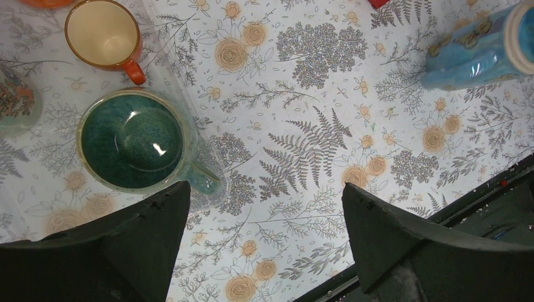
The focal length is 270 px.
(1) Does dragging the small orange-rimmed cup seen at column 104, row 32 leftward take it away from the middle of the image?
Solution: yes
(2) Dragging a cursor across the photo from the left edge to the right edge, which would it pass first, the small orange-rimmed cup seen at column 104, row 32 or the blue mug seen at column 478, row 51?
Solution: the small orange-rimmed cup
